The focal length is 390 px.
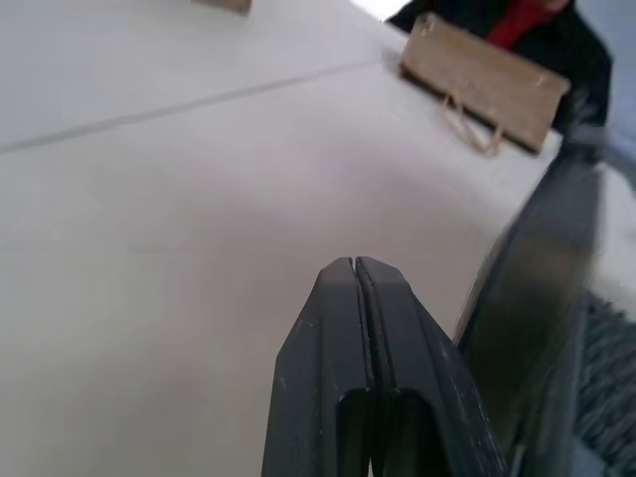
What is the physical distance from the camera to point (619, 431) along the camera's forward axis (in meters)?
0.171

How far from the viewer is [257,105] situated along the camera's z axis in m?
0.257

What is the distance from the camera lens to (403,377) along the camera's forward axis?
5.9 centimetres

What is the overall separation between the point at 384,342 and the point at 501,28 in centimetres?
94.8

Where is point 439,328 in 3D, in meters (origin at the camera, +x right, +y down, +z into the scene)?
(0.022, 0.016, 0.069)

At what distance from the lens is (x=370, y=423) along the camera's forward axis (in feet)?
0.198

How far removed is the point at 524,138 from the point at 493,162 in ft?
0.309

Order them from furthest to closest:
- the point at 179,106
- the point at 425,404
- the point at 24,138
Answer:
the point at 179,106
the point at 24,138
the point at 425,404

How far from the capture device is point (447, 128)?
395 millimetres

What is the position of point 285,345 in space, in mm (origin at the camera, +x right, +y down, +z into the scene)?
(-5, 18, 68)

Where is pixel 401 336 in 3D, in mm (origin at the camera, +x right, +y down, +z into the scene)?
(14, 16, 65)

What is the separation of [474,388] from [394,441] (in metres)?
0.015

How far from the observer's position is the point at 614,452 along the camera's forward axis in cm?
16.2

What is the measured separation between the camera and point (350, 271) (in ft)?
0.269

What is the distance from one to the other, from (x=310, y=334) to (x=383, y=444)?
21 millimetres

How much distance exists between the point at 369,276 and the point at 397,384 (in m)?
0.025

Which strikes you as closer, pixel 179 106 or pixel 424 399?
pixel 424 399

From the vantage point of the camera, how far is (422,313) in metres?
0.071

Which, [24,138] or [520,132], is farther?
[520,132]

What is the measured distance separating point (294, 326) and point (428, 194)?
213 mm

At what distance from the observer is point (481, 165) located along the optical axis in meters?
0.366

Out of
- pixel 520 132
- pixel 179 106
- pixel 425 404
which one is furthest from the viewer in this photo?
pixel 520 132

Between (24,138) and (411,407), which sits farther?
(24,138)
